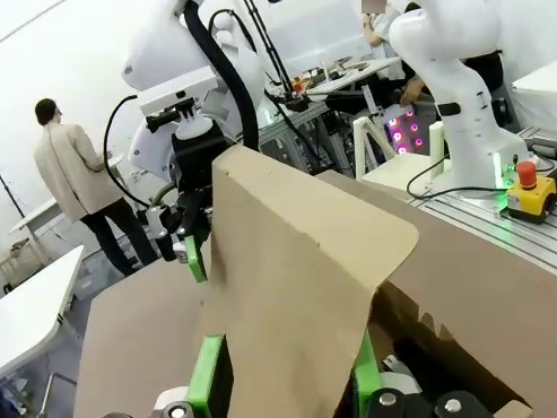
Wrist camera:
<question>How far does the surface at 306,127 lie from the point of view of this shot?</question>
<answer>about 2.40 metres</answer>
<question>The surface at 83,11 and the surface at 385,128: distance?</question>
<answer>about 2.93 metres</answer>
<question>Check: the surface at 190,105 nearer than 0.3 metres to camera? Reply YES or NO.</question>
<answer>NO</answer>
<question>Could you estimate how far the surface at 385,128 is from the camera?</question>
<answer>about 2.65 metres</answer>
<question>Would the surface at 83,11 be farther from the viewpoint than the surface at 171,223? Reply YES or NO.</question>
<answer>YES</answer>
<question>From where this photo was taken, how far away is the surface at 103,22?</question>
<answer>about 3.36 metres</answer>
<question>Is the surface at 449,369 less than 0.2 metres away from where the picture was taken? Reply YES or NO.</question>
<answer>NO</answer>
